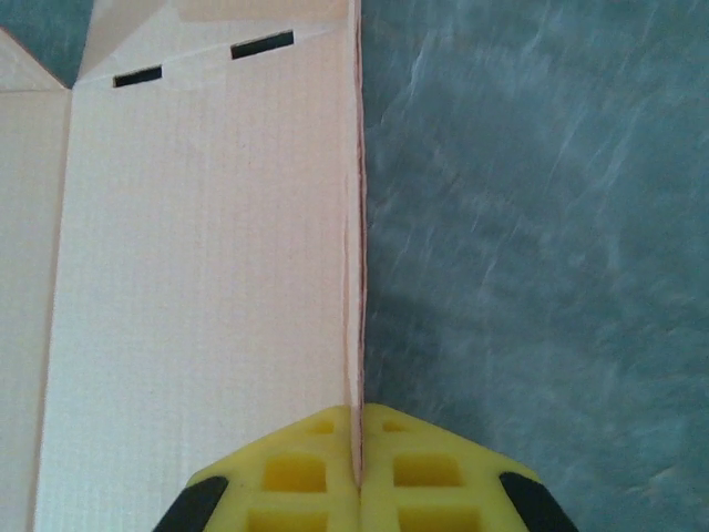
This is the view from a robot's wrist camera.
(1) What's the spatial distance between the point at <537, 308> and the point at <328, 153>?
Options: 121 mm | 50 mm | 32 mm | 78 mm
Solution: 78 mm
(2) The point at <537, 308> is how far from the camera?
Options: 128 mm | 59 mm
Solution: 128 mm
(3) What's the z-distance of the point at <328, 153> from the camera?
Options: 60 mm | 27 mm | 131 mm | 287 mm
Solution: 131 mm
(4) What distance is the point at <98, 258> from the camera at?
Options: 263 mm | 370 mm | 133 mm | 187 mm
Solution: 133 mm
(5) Estimate the camera's range to the point at <599, 110>.
Options: 34 mm | 68 mm | 136 mm
Solution: 136 mm
(6) What's the distance from my viewpoint to the point at <519, 214>?
Options: 133 mm | 64 mm
Solution: 133 mm
